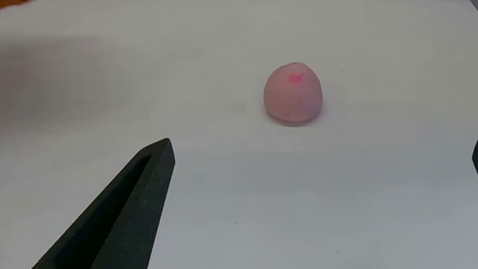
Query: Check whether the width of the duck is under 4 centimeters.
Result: This photo doesn't show any duck.
Query: Tell me how wide the peach is.
Result: 5.8 centimeters.
